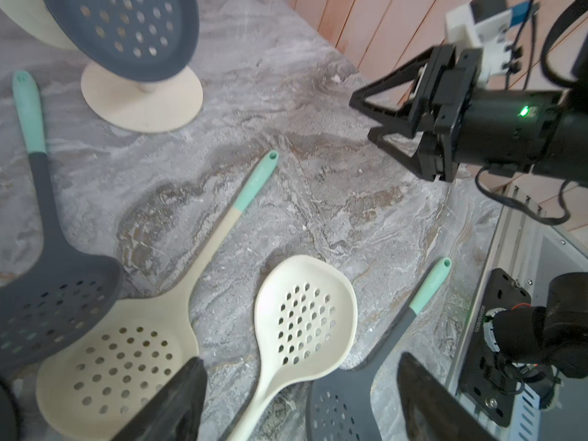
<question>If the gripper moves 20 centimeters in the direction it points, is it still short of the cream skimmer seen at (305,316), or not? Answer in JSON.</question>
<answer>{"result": false}</answer>
